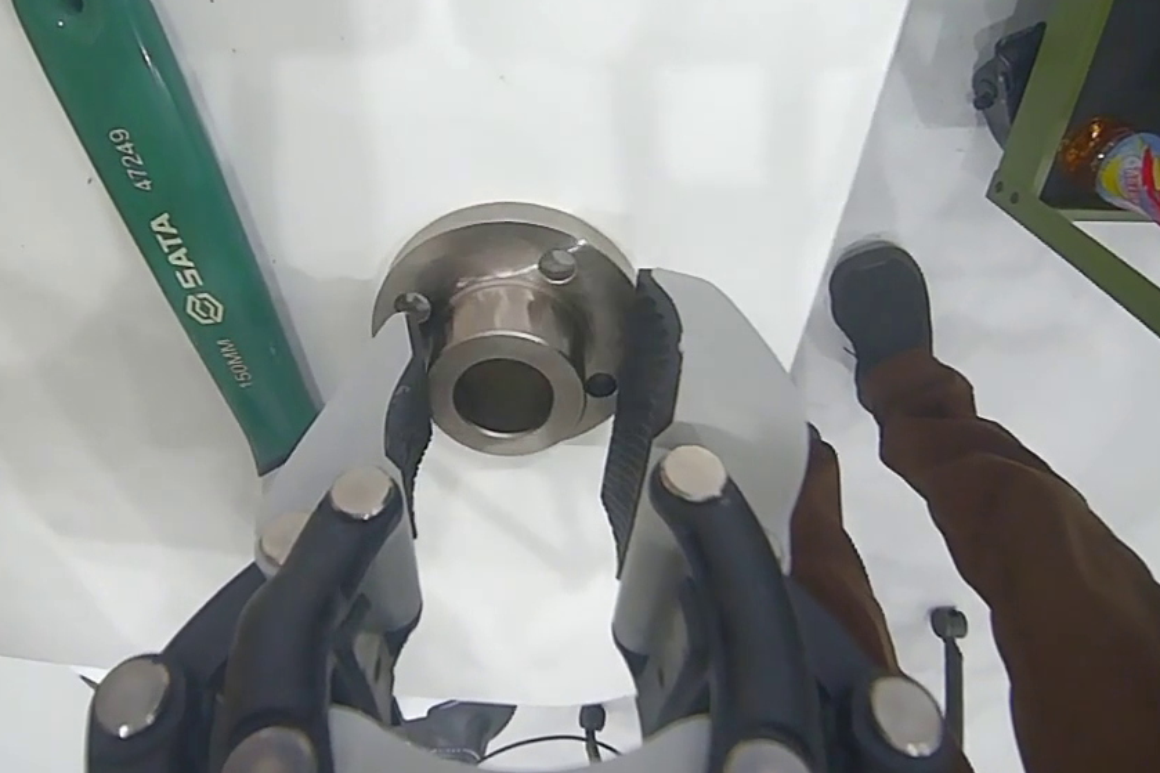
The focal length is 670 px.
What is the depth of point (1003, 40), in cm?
58.4
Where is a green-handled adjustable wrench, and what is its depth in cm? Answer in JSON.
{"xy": [83, 8], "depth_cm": 10.1}
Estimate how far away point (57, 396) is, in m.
0.162
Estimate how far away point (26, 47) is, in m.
0.113
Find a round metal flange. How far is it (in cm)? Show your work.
Position in the image: (526, 293)
Edge pixels: (479, 450), (518, 205)
Size in the image = sqrt((518 - 479)^2 + (450 - 205)^2) = 248 px
Physical size: about 4.8 cm
Depth = focal length * physical size / size in the image = 670 * 4.8 / 248 = 13.0 cm
